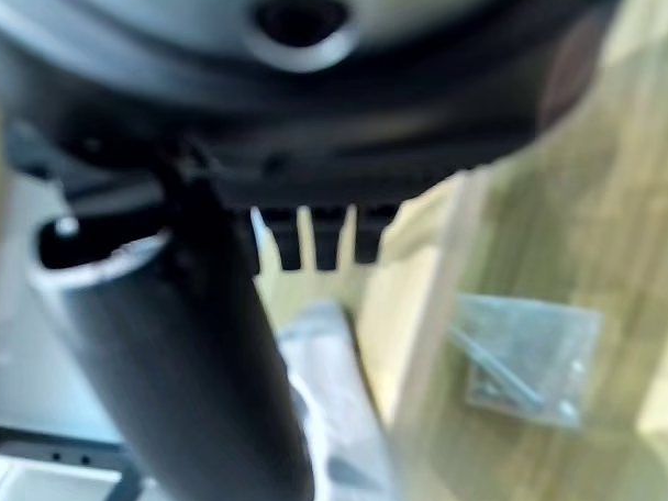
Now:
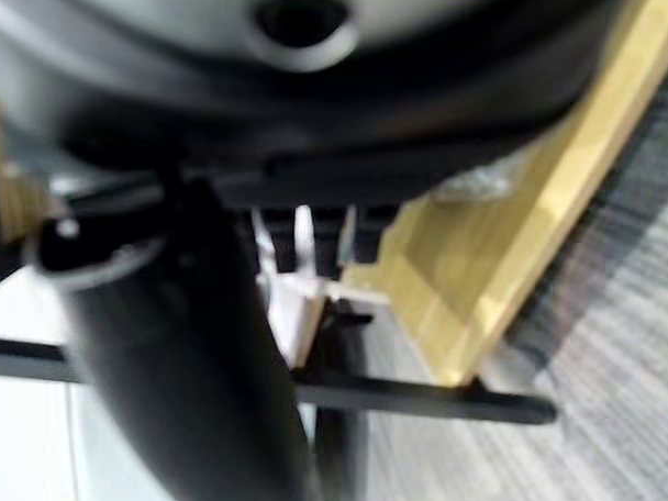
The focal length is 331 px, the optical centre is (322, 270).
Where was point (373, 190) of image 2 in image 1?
on the gripper
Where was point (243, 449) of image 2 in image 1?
on the gripper
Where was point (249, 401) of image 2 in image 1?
on the gripper
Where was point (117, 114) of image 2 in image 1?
on the gripper
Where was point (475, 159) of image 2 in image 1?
on the gripper
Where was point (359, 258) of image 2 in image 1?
on the gripper
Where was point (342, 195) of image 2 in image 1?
on the gripper
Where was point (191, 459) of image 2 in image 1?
on the gripper
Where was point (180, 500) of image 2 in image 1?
on the gripper
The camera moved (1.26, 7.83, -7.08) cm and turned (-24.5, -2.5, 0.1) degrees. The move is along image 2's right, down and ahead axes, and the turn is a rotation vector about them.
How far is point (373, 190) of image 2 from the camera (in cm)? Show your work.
Match in image 1: it moves with the camera, so can't triangulate
Estimated depth ≈ 7.1 cm
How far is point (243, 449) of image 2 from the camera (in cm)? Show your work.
Match in image 1: it moves with the camera, so can't triangulate
Estimated depth ≈ 6.5 cm
